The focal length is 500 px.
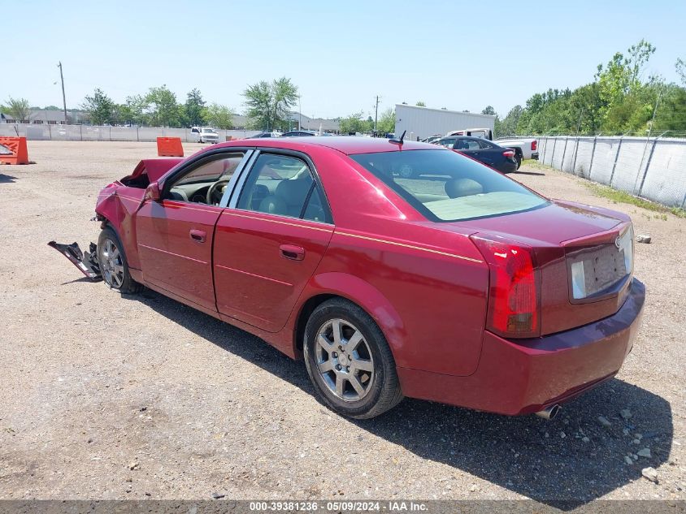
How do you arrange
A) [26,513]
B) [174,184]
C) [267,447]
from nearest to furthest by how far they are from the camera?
[26,513]
[267,447]
[174,184]

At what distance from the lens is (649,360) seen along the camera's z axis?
390 centimetres

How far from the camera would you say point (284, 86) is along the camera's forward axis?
260 ft

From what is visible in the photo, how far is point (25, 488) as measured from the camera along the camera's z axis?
2468 mm

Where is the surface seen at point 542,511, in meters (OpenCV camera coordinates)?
(0.93, 1.19, 2.34)

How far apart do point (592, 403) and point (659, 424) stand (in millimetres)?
377

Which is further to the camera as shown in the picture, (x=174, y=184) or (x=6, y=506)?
(x=174, y=184)

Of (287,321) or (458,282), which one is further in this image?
(287,321)

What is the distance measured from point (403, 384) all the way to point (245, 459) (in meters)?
0.94

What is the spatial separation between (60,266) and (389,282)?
17.3 feet

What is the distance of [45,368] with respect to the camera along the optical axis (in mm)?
3692

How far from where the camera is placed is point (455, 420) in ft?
10.2

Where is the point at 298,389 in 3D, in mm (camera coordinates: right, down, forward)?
(-305, 911, 3451)

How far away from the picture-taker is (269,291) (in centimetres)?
332

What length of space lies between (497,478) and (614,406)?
1192mm

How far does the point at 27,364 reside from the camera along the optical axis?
3.74 meters

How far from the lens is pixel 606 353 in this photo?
8.44ft

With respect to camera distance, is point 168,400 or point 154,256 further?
point 154,256

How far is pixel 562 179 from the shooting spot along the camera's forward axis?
2008cm

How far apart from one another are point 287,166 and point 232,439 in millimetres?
1808

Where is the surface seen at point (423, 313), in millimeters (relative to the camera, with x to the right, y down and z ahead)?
(402, 286, 2520)

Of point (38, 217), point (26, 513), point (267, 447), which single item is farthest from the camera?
point (38, 217)

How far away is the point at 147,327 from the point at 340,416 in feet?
7.30
